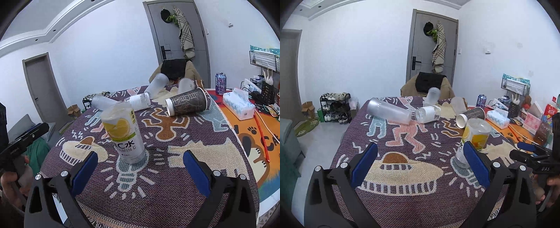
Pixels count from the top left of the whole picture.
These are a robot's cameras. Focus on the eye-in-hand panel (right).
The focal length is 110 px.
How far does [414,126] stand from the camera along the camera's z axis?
0.443 metres

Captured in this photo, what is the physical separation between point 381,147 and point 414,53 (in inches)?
68.60

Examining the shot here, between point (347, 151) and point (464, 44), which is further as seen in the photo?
point (464, 44)

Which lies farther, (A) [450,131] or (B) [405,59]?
(B) [405,59]

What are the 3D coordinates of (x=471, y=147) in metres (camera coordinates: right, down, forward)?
(0.052, 0.035, 0.095)

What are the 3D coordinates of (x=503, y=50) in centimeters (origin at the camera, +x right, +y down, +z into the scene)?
(92.5, -68.7, 77.8)

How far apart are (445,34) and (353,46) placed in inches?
65.83

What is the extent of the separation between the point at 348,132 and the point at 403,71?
1632 mm

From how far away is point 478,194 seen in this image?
17.1 cm

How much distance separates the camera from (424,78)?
1.157m

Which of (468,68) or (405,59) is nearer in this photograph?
(468,68)

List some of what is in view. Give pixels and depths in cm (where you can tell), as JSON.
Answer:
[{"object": "lemon label", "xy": [472, 140]}, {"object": "patterned tablecloth", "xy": [402, 175], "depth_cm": 22.2}, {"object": "white band", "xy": [428, 114]}, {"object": "black garment", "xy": [429, 84], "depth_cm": 113.9}, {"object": "shoe rack", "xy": [334, 107], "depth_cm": 148.5}, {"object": "tall frosted cup", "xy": [388, 111], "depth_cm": 43.6}]

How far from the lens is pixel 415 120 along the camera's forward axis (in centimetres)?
48.5

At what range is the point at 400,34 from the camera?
1451 millimetres

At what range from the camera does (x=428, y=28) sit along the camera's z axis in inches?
56.76

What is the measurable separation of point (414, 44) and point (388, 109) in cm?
160.9

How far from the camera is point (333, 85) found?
1.507 m

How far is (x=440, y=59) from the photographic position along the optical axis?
161.8cm
